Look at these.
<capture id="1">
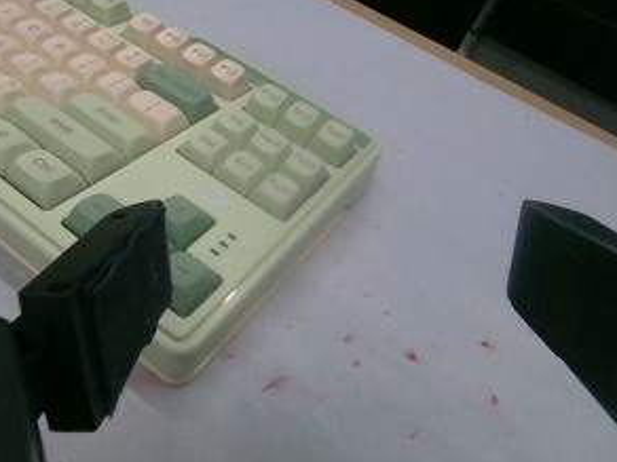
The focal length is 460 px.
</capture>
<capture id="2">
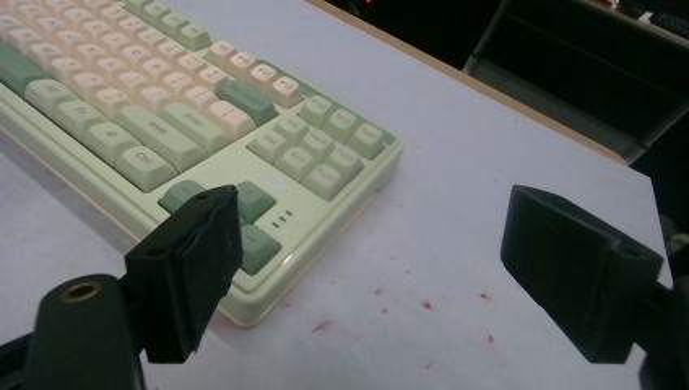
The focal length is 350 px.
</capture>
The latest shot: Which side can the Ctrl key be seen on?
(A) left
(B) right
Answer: A
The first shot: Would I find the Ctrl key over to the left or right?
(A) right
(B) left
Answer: B
